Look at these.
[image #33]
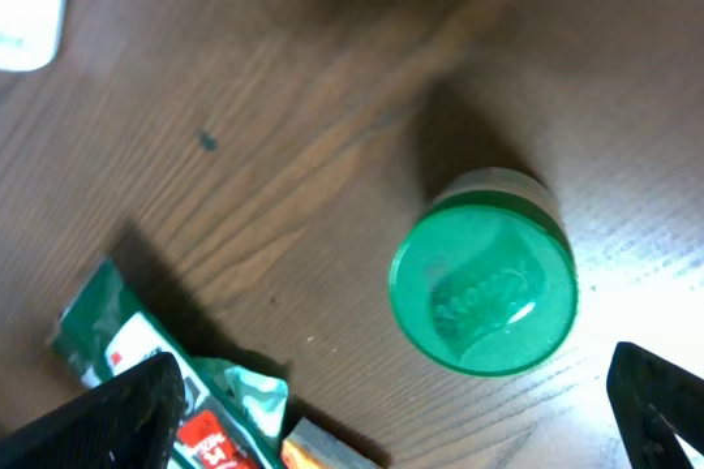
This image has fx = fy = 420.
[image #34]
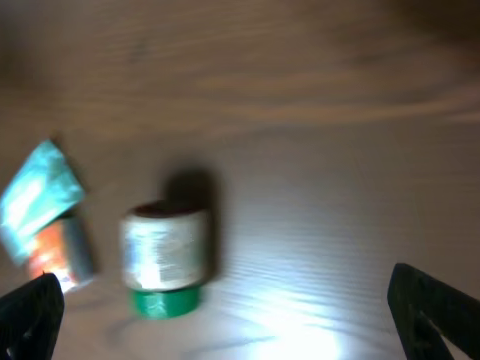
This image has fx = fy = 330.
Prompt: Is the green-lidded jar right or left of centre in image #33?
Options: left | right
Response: right

